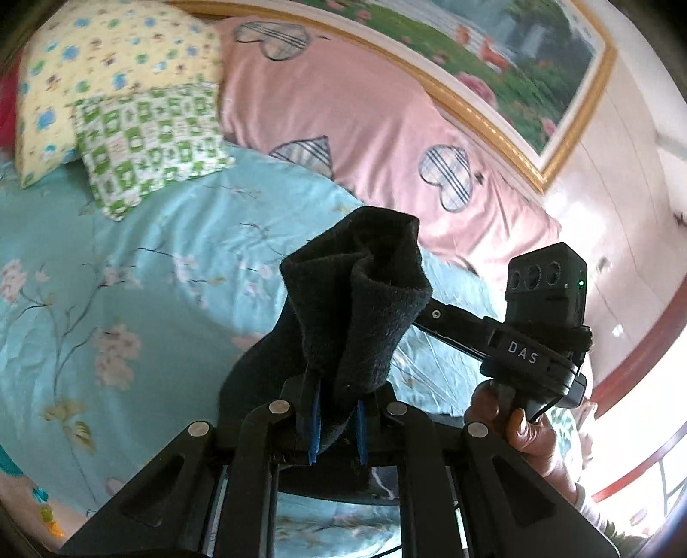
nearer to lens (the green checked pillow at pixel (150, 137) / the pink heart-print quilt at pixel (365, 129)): green checked pillow
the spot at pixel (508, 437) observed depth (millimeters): 133
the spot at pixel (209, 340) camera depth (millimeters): 265
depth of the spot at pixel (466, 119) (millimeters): 677
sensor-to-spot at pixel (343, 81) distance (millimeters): 477
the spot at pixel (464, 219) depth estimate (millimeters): 708
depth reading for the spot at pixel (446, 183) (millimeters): 648
